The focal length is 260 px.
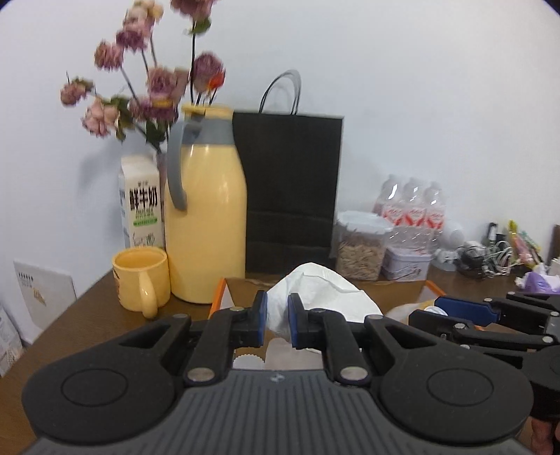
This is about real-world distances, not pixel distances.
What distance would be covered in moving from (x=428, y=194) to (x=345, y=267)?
0.306 m

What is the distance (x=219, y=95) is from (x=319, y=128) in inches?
10.33

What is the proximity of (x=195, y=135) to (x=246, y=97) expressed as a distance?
0.868 feet

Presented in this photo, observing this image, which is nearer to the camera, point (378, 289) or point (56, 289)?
point (378, 289)

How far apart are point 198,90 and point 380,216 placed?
18.55 inches

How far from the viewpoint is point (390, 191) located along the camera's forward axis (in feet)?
1.933

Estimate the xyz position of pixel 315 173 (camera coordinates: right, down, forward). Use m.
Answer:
(0.071, -0.115, 0.489)

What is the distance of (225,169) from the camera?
378 millimetres

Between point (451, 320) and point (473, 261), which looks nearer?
point (451, 320)

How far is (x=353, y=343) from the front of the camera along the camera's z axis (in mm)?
74

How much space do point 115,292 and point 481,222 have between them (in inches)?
37.95

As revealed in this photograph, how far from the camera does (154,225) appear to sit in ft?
1.559

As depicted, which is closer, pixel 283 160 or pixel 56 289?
pixel 283 160

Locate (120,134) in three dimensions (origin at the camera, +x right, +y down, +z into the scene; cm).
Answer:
(-30.0, -18.9, 40.5)

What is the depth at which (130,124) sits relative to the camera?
1.373 feet

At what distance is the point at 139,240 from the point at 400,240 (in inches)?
22.90

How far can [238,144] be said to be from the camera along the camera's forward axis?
0.489 m

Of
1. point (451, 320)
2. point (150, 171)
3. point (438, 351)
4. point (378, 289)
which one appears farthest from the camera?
point (150, 171)

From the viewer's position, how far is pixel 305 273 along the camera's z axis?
0.161 m

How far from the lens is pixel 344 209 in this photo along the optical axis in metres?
0.628

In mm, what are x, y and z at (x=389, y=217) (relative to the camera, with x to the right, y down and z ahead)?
(261, -39, 576)

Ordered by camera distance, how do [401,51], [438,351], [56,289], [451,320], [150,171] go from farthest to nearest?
[56,289] > [401,51] > [150,171] > [451,320] > [438,351]

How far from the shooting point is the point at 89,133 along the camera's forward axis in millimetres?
559
